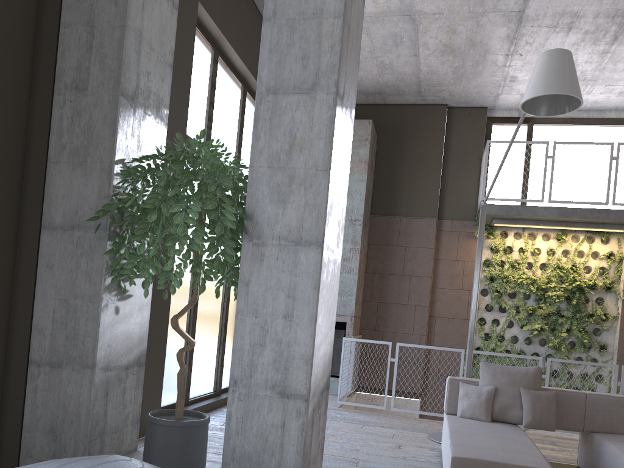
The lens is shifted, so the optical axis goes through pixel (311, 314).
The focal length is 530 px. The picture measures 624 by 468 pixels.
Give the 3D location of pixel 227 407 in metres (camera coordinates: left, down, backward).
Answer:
(0.41, 0.45, -2.60)

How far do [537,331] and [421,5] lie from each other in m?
5.28

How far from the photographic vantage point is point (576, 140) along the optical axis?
9.00 metres

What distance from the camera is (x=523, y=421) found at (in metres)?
4.74

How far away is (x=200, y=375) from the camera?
21.7 feet

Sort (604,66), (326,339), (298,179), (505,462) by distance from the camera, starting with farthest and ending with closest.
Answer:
1. (604,66)
2. (505,462)
3. (326,339)
4. (298,179)

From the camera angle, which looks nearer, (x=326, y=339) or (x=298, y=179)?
(x=298, y=179)

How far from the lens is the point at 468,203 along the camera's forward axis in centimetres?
922

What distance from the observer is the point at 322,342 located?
2693 mm

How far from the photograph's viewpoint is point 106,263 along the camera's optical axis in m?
2.78

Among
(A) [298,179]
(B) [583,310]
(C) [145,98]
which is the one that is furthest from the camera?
(B) [583,310]

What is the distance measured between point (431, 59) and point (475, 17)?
117 cm

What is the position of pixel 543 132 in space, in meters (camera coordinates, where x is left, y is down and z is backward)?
(-3.95, -3.10, -9.11)

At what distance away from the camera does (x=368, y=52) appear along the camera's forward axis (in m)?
7.71

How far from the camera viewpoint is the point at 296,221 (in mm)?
2541

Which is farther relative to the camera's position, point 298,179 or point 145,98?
point 145,98

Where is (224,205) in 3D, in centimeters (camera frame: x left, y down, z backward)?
(42, -52, -255)

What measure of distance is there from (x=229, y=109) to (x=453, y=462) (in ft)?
16.9

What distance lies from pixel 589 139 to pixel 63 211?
888cm

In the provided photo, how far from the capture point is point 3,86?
2.70m

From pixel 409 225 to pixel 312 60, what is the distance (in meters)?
6.97

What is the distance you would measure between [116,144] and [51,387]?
1.32 metres

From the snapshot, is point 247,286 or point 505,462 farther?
point 505,462
